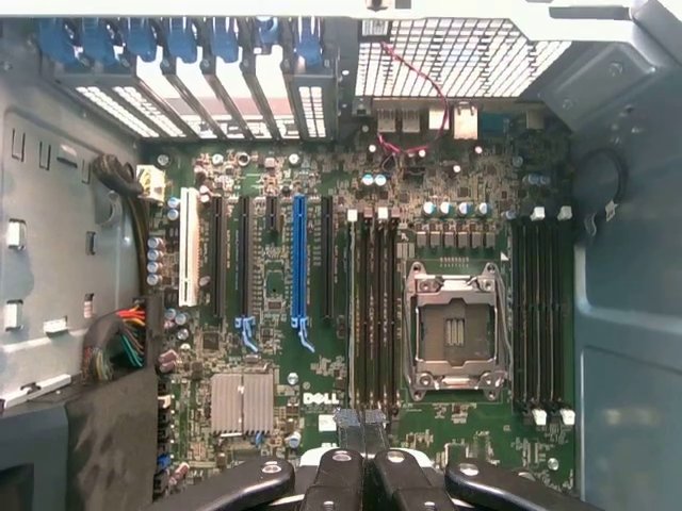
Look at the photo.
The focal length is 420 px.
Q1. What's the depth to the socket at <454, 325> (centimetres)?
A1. Around 31.4cm.

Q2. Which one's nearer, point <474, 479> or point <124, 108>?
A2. Point <474, 479>.

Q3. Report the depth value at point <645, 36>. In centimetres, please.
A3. Around 18.9cm.

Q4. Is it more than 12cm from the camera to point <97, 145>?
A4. Yes.

